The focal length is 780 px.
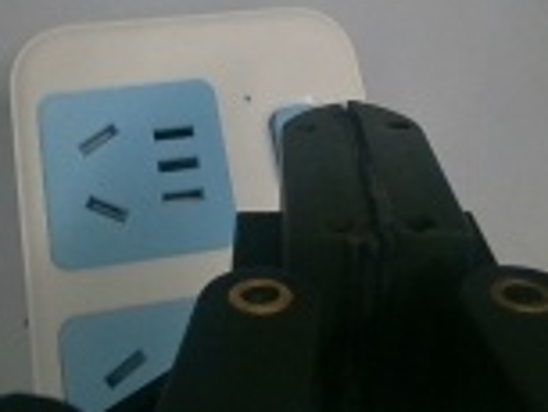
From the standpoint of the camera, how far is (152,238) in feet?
0.477

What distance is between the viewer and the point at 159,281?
0.144 metres

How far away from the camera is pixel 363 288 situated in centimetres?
7.7

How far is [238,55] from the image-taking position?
0.158m

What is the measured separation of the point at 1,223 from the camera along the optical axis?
0.170 metres

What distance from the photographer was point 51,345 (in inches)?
5.48

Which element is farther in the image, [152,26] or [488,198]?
[488,198]

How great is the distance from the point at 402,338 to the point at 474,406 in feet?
0.035

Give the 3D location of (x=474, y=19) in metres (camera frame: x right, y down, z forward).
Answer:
(0.054, -0.050, 0.204)

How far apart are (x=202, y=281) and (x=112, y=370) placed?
0.86 inches

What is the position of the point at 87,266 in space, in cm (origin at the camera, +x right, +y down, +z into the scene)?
(-3.4, 1.1, 14.2)

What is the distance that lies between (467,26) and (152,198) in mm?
104

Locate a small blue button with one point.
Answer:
(281, 120)

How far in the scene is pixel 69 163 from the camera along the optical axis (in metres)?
0.146

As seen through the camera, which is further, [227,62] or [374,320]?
[227,62]

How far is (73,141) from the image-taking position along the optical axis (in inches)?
5.79

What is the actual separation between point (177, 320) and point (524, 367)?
9.0 centimetres

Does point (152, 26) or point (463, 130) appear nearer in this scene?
point (152, 26)
